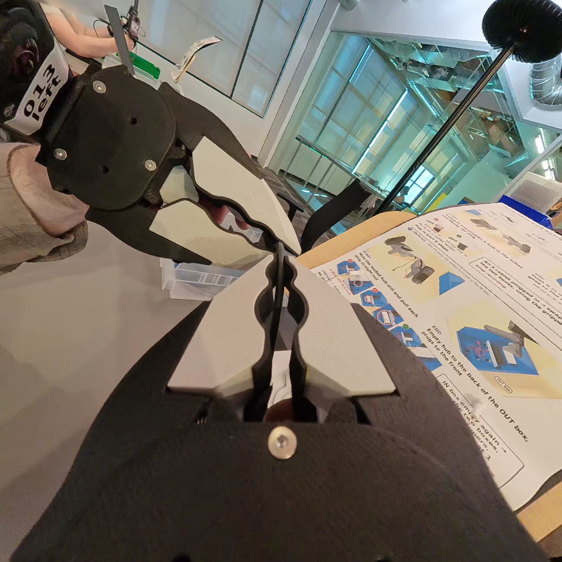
> Give the depth of the printed instruction sheet at column 456, row 304 relative to the camera. (in centimetres) A rough figure will do. Format: JSON
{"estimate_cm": 28}
> Depth reading at the black pole at column 449, row 124 (centimetres)? A rough figure will do. Format: JSON
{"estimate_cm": 136}
> Which is the more faraway one, the wooden table at column 349, row 236 or the spot at pixel column 295, row 220? Format: JSON
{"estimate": "spot at pixel column 295, row 220"}
> How far from the camera would you say the spot at pixel column 64, row 42 is (centimetres)? A rough figure will do. Format: JSON
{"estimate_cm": 118}
> I want to know how far the spot at pixel column 556, row 98 is from the camera. (in centimetres) A rough figure will do. Format: JSON
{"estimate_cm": 237}
> Would you say the spot at pixel column 495, row 463 lies more than 33 centimetres from where the camera is? Format: JSON
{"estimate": false}
> Guess how far the spot at pixel column 234, row 32 is from the lens. (in centimetres) A rough figure will do. Format: JSON
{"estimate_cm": 373}
> quick q: the spot at pixel column 560, row 533 farther from cam than the spot at pixel column 360, row 34? Format: JSON
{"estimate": false}
